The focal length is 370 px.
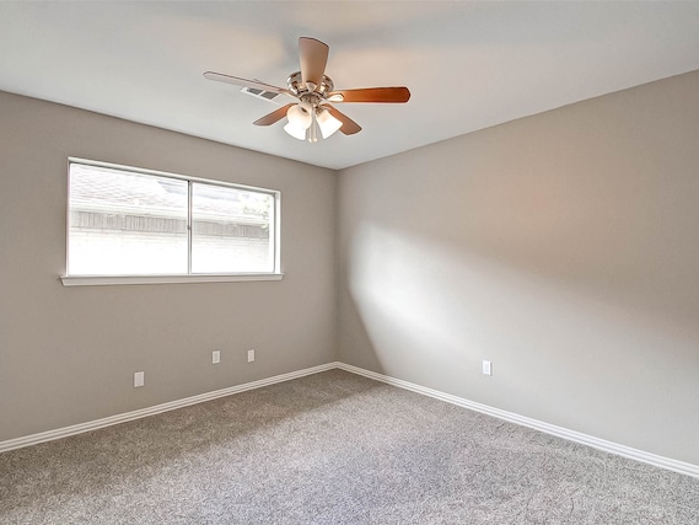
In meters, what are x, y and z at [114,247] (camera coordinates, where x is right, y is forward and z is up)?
(-1.89, 3.00, 0.12)

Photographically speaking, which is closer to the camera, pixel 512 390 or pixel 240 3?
pixel 240 3

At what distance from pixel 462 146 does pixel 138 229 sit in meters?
2.89

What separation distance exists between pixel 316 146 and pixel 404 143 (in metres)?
0.86

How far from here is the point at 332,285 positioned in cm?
450

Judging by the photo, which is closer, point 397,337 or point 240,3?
point 240,3

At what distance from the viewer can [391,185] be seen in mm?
3937

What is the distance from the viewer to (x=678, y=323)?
89.7 inches

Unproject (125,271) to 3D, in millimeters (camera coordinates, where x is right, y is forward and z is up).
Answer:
(-1838, 3068, -71)

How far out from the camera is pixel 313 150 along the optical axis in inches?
148

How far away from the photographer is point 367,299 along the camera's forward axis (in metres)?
4.19

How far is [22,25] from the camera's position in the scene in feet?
6.03

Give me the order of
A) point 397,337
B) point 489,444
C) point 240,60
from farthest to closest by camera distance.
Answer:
1. point 397,337
2. point 489,444
3. point 240,60

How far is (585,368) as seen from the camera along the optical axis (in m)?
2.64

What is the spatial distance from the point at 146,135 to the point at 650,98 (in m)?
3.69

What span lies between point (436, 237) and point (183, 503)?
2763 mm

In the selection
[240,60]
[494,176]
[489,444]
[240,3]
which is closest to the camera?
[240,3]

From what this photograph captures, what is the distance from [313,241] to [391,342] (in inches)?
56.5

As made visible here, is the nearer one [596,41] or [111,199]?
[596,41]

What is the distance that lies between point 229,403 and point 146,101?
254 centimetres

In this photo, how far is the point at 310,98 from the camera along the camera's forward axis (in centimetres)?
208

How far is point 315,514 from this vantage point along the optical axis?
188cm

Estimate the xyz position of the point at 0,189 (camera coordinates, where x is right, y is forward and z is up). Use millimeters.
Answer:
(-2322, 2485, 482)
